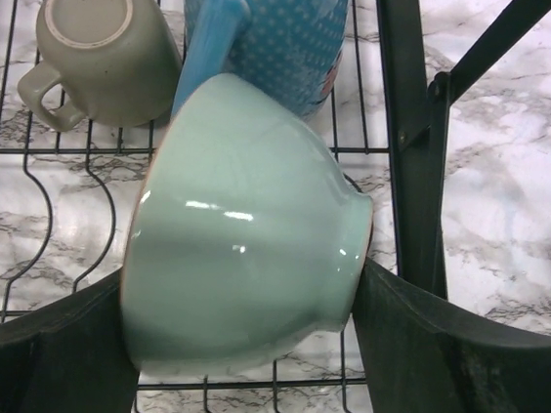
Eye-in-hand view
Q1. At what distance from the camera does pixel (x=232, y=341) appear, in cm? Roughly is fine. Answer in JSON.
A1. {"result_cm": 10}

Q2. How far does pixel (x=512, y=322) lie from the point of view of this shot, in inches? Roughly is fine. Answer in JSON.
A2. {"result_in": 9}

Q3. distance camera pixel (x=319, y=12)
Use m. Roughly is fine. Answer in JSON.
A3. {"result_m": 0.15}

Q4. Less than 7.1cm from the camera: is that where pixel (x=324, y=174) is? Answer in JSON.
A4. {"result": false}

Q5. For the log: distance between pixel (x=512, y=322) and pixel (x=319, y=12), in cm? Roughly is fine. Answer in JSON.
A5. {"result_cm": 21}

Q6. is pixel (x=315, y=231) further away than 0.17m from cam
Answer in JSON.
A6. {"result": false}

